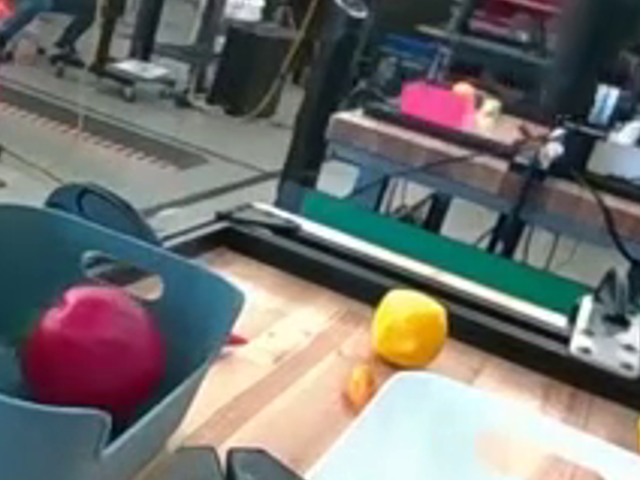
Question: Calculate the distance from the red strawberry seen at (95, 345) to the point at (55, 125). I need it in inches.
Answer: roughly 183.4 in

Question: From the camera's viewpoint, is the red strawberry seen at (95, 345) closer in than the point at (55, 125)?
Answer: Yes.

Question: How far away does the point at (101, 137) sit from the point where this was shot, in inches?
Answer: Somewhere near 192.6 in.

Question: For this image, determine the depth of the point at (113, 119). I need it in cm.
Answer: The depth is 490.4 cm.

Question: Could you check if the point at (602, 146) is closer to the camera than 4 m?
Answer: Yes.

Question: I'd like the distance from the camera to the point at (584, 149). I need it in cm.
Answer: The camera is 191.6 cm from the point at (584, 149).

